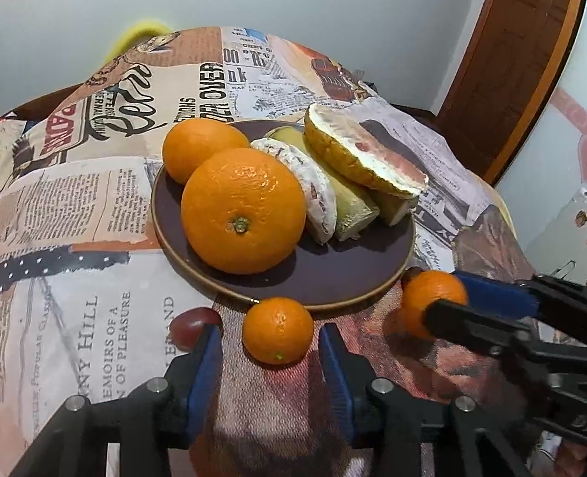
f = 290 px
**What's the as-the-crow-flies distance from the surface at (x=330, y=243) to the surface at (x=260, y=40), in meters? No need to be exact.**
0.57 m

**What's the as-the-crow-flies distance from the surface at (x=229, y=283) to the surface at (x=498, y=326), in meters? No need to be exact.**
0.14 m

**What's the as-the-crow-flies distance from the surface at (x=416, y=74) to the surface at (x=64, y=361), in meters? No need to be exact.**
2.36 m

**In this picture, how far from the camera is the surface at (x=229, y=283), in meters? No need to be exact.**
0.15 m

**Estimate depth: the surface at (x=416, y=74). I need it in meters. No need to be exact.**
1.76 m

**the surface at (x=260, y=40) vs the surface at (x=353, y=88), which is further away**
the surface at (x=260, y=40)

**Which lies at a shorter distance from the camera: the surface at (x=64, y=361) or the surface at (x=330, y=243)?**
the surface at (x=64, y=361)

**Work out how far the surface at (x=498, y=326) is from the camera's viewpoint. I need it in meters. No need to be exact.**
0.09 m

